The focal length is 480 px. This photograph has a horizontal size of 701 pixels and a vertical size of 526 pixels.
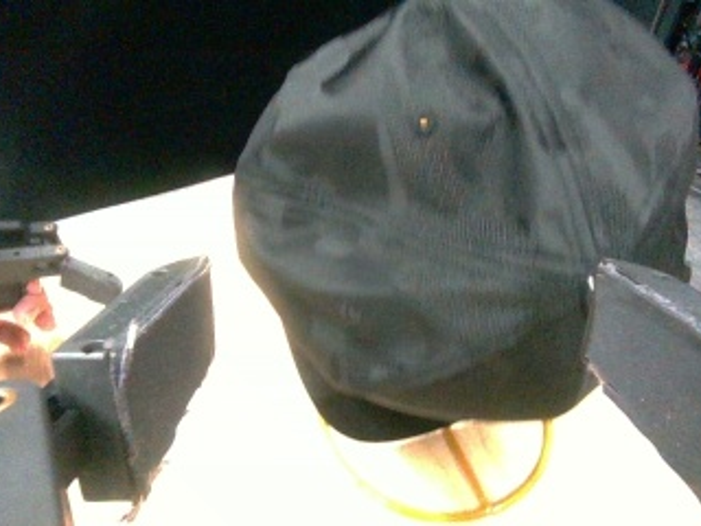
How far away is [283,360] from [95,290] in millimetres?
139

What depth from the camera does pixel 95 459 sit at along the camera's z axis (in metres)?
0.068

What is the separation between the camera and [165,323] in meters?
0.076

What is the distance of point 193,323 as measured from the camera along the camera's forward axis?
87 millimetres

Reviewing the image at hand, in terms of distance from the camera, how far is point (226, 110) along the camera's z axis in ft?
3.702

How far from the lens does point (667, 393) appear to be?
7.6cm

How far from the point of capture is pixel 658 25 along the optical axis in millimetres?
1211

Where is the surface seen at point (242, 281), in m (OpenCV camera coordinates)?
(-0.098, 0.017, 0.429)

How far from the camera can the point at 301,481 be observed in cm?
29.1

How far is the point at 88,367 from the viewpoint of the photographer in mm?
63

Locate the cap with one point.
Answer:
(458, 209)

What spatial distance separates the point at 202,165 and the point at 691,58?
1664 millimetres

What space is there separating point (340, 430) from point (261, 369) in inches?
3.73

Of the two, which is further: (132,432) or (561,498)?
(561,498)

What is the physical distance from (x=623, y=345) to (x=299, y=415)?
0.270 m

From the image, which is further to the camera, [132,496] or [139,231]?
[139,231]

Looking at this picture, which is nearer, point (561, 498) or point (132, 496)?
point (132, 496)

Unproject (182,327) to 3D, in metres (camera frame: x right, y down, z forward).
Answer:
(-0.029, 0.011, 0.082)
